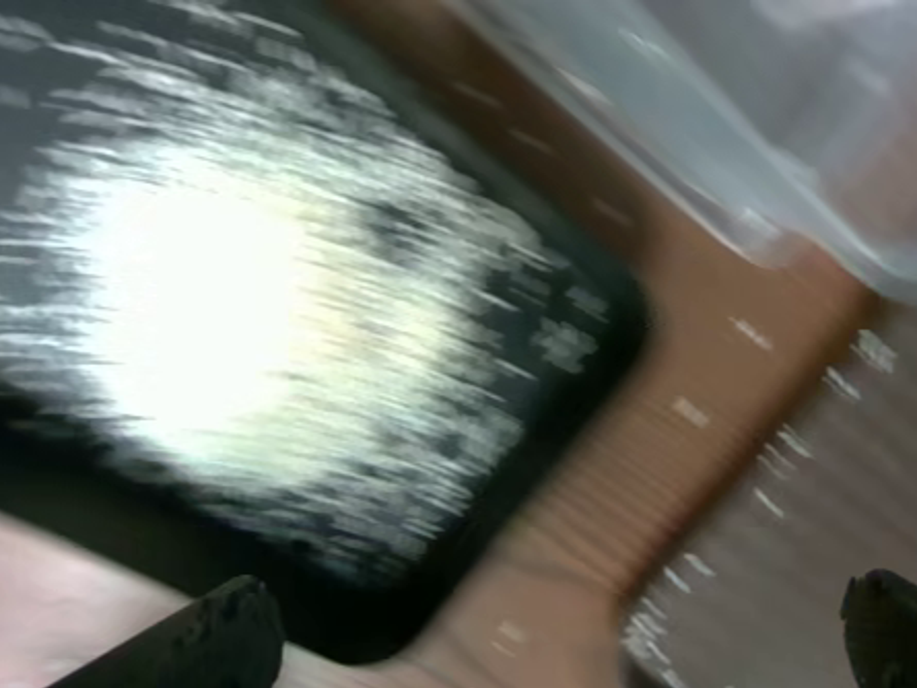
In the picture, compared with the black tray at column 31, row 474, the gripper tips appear lower.
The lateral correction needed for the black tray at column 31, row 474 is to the left.
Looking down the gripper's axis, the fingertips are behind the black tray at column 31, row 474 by 12.6 cm.
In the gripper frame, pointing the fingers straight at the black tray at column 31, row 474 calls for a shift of 18.8 cm left and 6.6 cm down.
